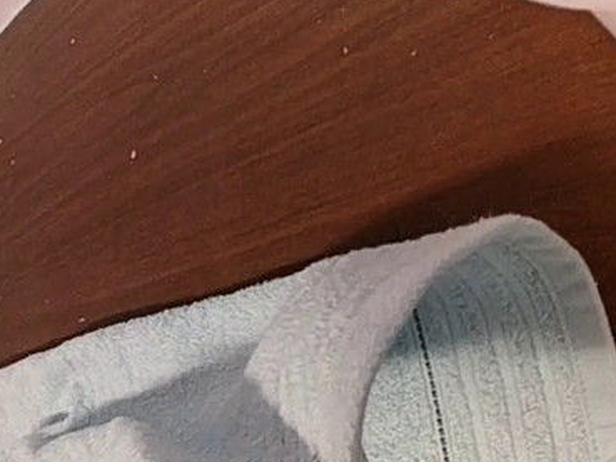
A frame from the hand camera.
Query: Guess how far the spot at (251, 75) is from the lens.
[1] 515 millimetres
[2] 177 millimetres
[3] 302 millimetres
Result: 3
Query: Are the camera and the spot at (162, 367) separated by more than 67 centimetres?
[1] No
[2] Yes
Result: 1
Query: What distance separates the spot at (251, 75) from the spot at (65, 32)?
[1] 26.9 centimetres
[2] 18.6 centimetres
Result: 1
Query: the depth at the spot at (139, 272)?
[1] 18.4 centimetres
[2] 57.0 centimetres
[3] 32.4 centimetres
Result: 3
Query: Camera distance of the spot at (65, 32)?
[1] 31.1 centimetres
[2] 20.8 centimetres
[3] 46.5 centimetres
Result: 3
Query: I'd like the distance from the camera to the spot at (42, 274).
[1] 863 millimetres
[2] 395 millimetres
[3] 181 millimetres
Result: 2
